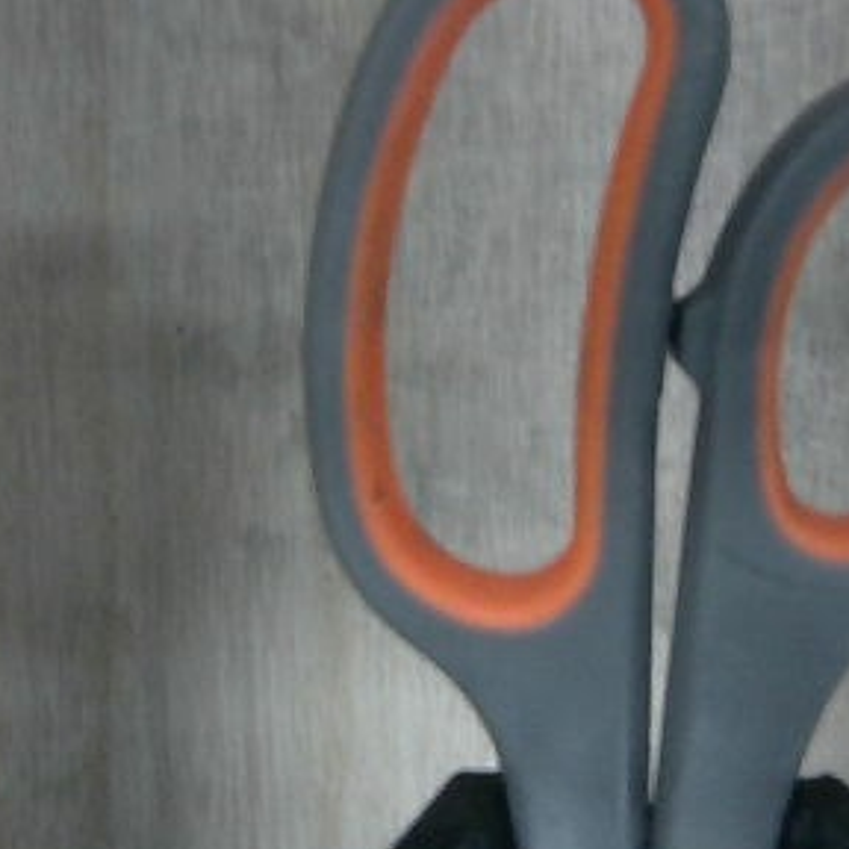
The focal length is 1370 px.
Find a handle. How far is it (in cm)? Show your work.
Position in the image: (546, 650)
Opposite edges: (308, 393), (654, 431)
Span in the image = √((654 − 308)² + (431 − 393)²) = 348 px
True span ≈ 3.6 cm
Distance = focal length × true span ÷ span in the image = 1370 × 3.6 ÷ 348 = 14.2 cm
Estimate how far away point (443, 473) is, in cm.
22.3
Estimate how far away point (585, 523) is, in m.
0.136
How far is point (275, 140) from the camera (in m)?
0.214
